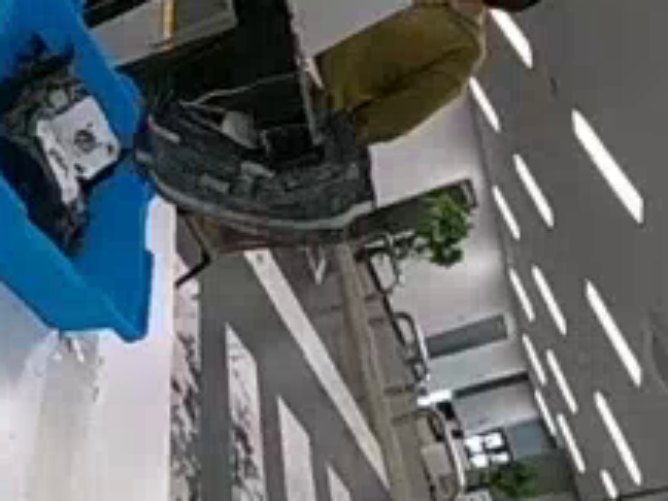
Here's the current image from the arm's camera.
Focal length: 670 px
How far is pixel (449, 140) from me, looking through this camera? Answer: 836 centimetres.
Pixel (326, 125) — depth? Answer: 35 centimetres.
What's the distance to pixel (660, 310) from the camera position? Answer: 570 centimetres.
